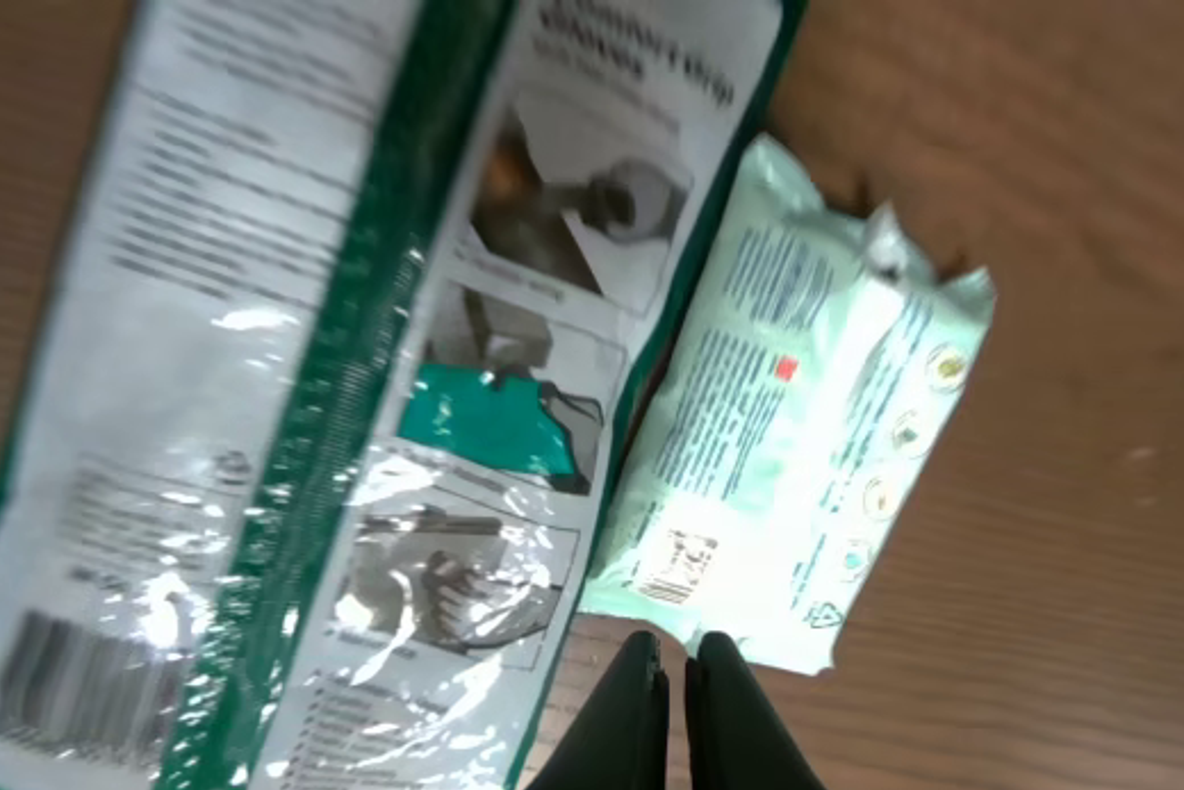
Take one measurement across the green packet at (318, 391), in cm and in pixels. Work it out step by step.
Actual span ~ 12.9 cm
Endpoints: (50, 305), (609, 484)
Apparent span = sqrt((609 - 50)**2 + (484 - 305)**2) = 587 px
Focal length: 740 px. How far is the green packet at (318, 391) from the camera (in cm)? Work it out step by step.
Depth = focal length * actual span / apparent span = 740 * 12.9 / 587 = 16.3 cm
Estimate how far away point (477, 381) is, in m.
0.17
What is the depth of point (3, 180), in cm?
15.9
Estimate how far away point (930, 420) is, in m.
0.20
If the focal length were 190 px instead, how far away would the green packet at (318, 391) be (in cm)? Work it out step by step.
Depth = focal length * actual span / apparent span = 190 * 12.9 / 587 = 4.2 cm
